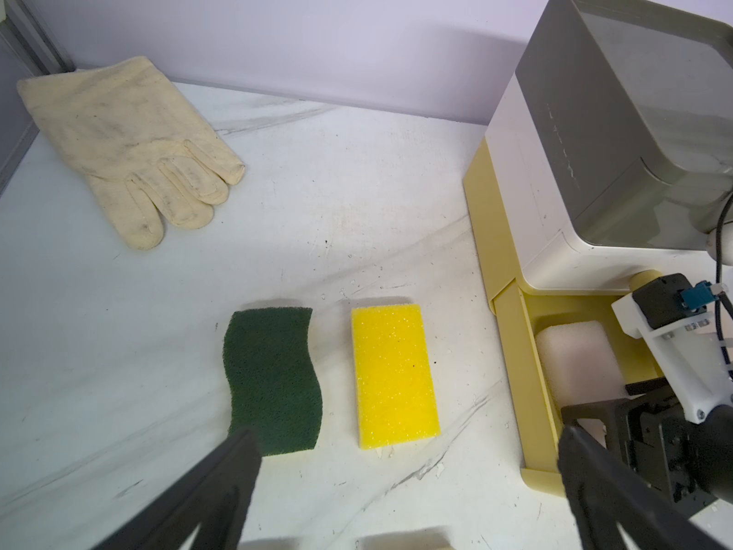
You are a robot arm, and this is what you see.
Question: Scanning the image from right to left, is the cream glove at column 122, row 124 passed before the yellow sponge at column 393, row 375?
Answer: No.

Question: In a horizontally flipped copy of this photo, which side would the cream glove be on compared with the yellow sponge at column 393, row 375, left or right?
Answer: Right.

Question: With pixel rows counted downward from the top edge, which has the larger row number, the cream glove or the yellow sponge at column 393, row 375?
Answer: The yellow sponge.

